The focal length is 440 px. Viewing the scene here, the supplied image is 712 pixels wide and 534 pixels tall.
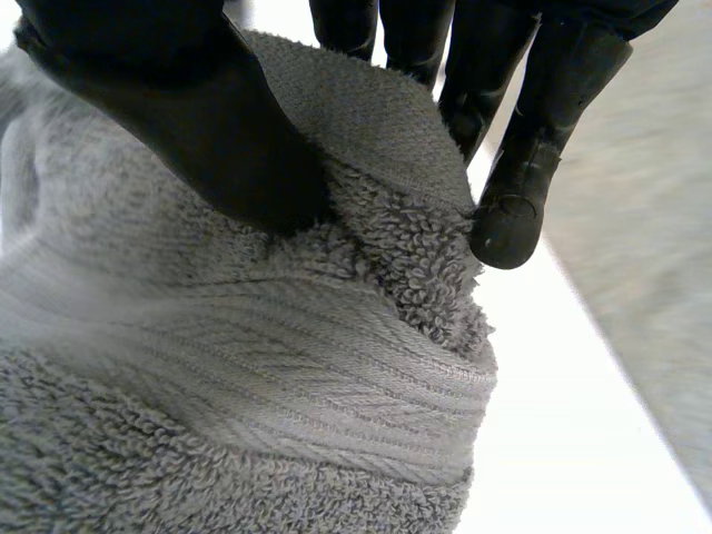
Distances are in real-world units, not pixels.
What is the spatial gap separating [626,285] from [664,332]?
7.6 centimetres

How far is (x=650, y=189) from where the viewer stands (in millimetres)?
603

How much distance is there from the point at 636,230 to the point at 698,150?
123 millimetres

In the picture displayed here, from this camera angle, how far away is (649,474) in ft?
1.578

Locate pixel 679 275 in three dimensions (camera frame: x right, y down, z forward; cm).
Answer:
(42.5, 1.6, 56.4)

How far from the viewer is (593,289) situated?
640 millimetres

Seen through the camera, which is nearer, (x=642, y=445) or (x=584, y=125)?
(x=642, y=445)

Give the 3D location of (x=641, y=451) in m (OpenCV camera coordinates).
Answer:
(0.334, 0.217, 0.501)

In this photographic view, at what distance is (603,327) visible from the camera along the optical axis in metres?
0.621

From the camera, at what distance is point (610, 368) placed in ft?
1.889

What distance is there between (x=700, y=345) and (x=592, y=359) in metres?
0.126

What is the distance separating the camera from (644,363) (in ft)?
1.896

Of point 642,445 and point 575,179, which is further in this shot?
point 575,179

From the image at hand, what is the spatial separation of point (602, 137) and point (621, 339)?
0.998 ft

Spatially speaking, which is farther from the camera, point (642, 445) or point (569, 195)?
point (569, 195)

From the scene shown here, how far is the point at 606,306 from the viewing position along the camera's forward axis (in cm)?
62.3

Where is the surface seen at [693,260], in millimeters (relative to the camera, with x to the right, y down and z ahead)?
(436, -3, 554)

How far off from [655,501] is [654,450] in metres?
0.081

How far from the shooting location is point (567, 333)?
561 millimetres

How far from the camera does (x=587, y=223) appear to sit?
26.01 inches

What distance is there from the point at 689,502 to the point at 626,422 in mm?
102
